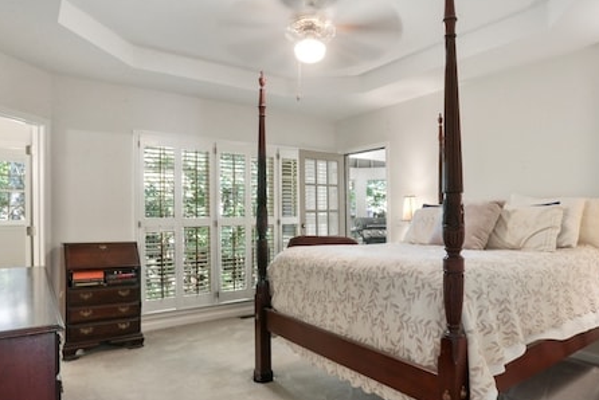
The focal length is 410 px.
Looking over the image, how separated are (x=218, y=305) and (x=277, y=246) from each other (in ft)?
3.35

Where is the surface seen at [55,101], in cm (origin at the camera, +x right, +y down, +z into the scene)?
(-226, -91, 396)

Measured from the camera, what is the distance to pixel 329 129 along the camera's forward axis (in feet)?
19.0

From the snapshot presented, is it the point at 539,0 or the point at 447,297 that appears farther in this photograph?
the point at 539,0

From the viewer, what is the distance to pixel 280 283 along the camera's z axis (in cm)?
285

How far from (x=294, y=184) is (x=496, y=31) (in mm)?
2915

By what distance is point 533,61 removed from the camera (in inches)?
138

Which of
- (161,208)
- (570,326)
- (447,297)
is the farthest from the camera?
(161,208)

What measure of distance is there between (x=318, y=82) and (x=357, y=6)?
168 cm

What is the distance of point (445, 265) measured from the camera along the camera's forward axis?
63.9 inches

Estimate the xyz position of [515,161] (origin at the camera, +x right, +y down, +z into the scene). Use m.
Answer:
(1.97, -0.35, 3.69)

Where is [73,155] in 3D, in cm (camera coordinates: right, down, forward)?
(-214, -42, 402)

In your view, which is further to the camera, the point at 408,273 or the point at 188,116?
the point at 188,116

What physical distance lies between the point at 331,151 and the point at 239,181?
58.6 inches

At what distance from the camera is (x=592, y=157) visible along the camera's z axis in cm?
316

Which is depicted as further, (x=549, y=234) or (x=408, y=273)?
(x=549, y=234)

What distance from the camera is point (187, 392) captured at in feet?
8.86

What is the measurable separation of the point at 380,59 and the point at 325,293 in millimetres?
2595

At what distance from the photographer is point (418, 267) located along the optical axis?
1.90 m

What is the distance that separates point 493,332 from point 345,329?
29.9 inches

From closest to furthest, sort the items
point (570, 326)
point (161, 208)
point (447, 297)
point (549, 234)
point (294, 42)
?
point (447, 297)
point (570, 326)
point (549, 234)
point (294, 42)
point (161, 208)

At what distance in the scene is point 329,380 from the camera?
2853 millimetres

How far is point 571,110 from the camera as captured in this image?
3.30m
